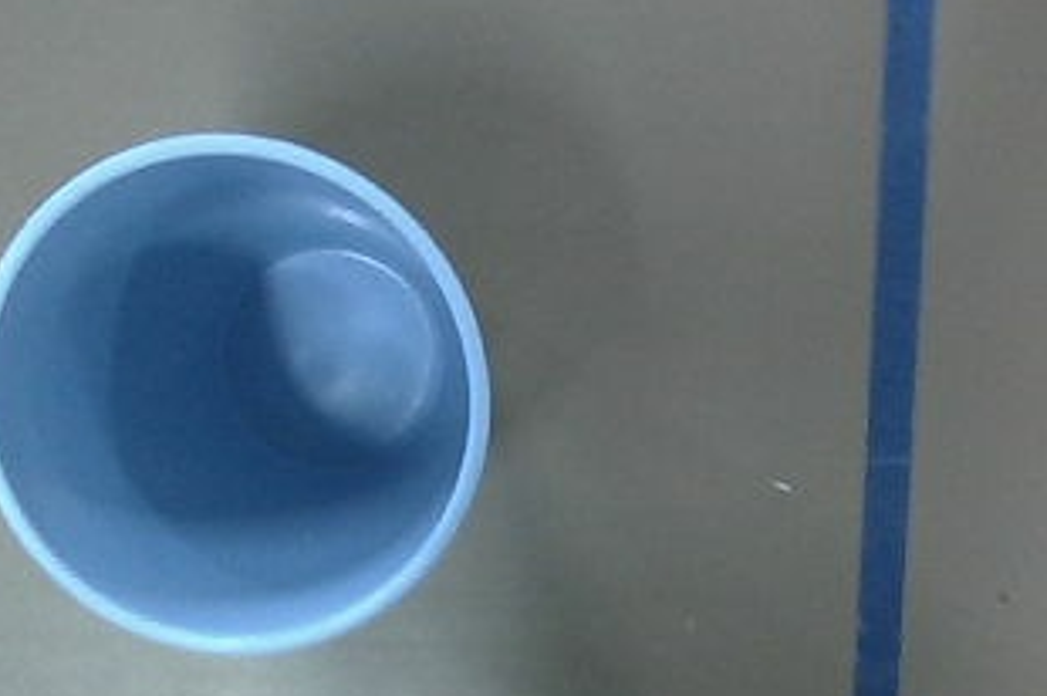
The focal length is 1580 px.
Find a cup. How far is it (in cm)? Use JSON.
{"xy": [227, 366], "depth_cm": 33.9}
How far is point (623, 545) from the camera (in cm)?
34.2
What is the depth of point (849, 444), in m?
0.335
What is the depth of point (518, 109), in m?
0.327
